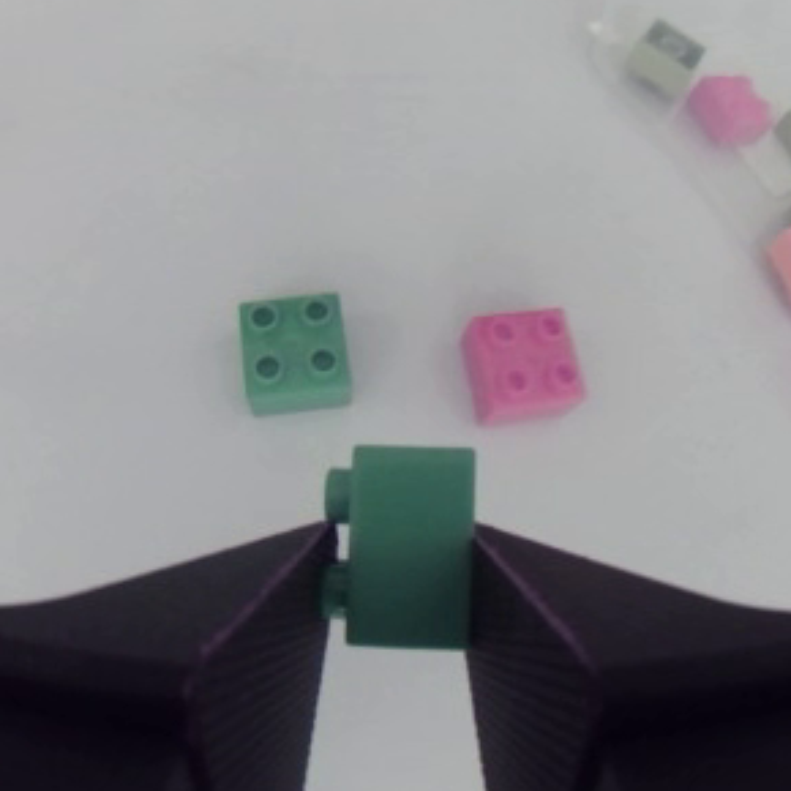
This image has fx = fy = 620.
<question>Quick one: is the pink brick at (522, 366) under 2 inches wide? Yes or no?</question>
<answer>yes</answer>
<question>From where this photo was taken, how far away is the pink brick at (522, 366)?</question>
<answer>7.4 inches</answer>
